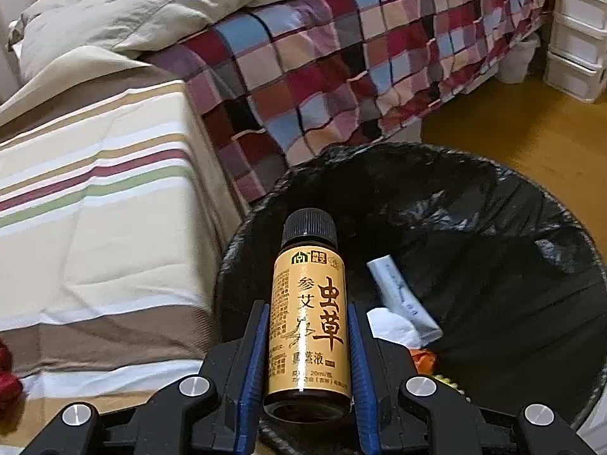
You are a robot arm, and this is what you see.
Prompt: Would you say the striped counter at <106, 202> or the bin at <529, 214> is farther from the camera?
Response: The bin.

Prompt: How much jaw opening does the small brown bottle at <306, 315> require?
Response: 0.022 metres.

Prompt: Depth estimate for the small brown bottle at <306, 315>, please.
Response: 0.104 metres.

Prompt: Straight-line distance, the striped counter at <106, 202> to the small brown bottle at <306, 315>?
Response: 0.168 metres.

